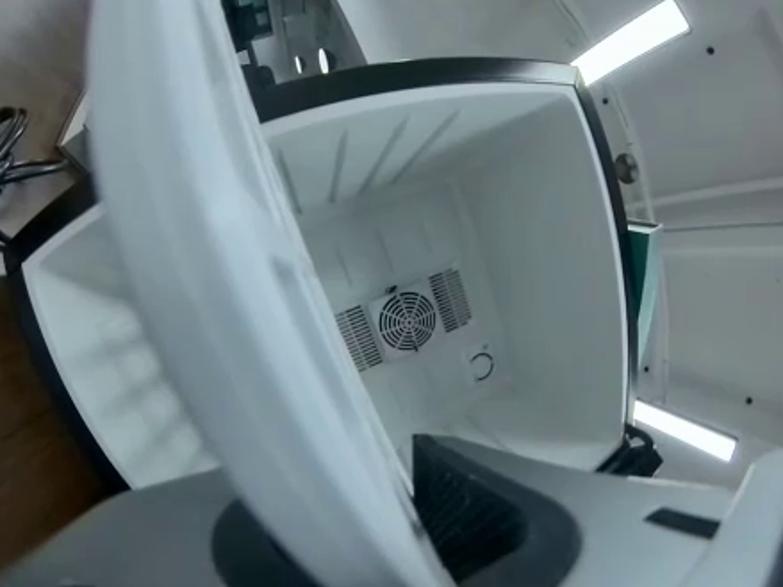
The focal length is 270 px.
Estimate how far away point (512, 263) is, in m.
0.32
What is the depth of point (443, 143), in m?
0.21
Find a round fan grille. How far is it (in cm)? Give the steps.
Location: (409, 313)
Edges: (395, 296), (420, 347)
Apparent span = sqrt((420 - 395)^2 + (347 - 296)^2) = 57 px
Real span ≈ 8.0 cm
Depth = focal length * real span / apparent span = 270 * 8.0 / 57 = 37.9 cm
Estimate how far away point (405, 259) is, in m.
0.35
